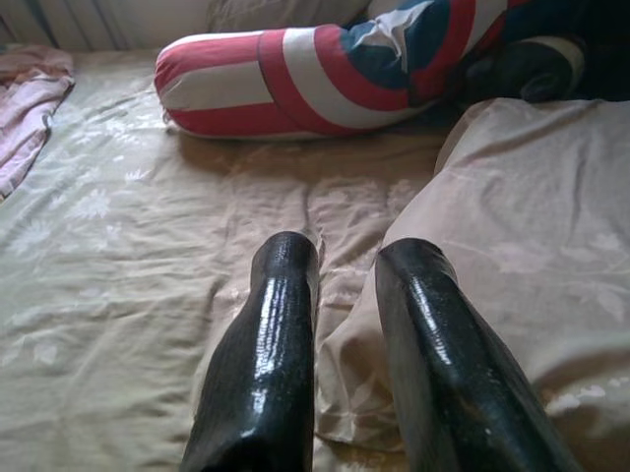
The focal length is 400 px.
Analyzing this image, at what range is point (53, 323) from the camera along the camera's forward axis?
0.505 m

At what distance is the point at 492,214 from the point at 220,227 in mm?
404

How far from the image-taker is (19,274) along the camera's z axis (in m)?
0.575

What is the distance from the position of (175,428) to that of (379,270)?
387 mm

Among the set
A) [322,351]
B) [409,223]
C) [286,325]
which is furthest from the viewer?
[409,223]

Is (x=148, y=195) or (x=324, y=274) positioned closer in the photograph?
(x=324, y=274)

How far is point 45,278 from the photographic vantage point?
56.7 centimetres

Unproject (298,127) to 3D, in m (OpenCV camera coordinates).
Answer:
(-0.035, -0.214, 0.769)

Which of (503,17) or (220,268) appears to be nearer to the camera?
(220,268)

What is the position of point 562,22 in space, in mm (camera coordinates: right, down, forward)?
(463, -406, 734)

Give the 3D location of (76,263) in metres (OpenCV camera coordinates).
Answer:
(-0.362, 0.039, 0.590)

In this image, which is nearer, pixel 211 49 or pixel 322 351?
pixel 322 351

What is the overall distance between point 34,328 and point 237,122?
48.1cm

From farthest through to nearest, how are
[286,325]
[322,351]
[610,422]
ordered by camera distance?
[322,351] > [610,422] > [286,325]

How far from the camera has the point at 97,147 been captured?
0.860m

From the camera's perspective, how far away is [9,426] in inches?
16.13

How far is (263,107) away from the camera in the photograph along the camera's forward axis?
740 mm

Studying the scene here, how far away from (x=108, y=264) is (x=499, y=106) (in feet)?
2.233

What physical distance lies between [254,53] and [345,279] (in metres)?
0.461

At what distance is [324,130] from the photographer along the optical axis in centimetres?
77.5

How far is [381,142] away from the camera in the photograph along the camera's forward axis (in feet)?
2.594

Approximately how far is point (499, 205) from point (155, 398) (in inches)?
17.73

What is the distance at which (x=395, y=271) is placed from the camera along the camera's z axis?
0.284ft
